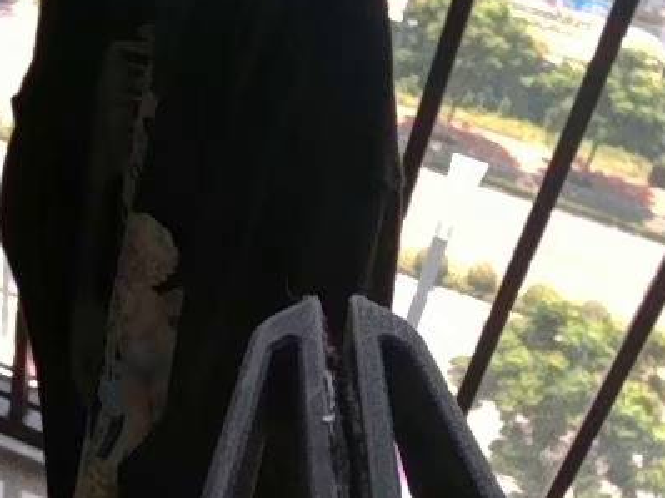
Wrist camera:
straight-line distance point <467, 285> to point <517, 147> (inches)	6.0
point <467, 285> depth (inches)	42.9
point <472, 330> depth (from camera) (inches)	43.9
point <442, 187> distance to camera (inches)	41.3
sensor-to-point <517, 147> distance (inches)	40.0
